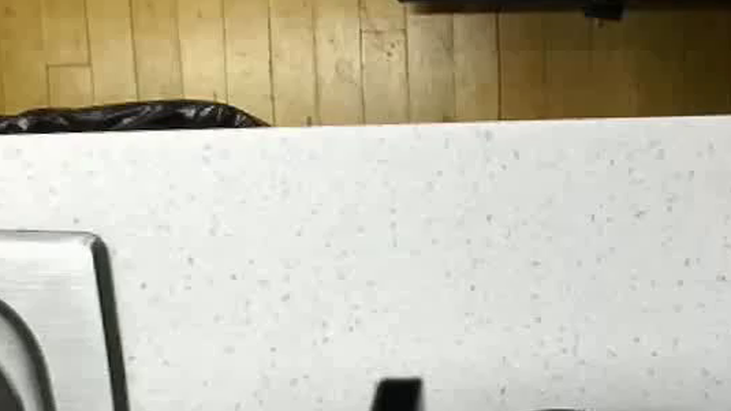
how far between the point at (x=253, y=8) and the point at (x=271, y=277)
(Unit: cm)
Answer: approx. 94.8 cm
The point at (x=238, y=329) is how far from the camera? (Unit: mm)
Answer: approx. 446 mm
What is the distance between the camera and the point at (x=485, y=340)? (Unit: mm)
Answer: approx. 427 mm
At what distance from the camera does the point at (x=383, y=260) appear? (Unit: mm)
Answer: approx. 433 mm
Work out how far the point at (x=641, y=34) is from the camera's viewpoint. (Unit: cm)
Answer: approx. 126.0 cm
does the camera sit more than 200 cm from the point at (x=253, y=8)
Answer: no
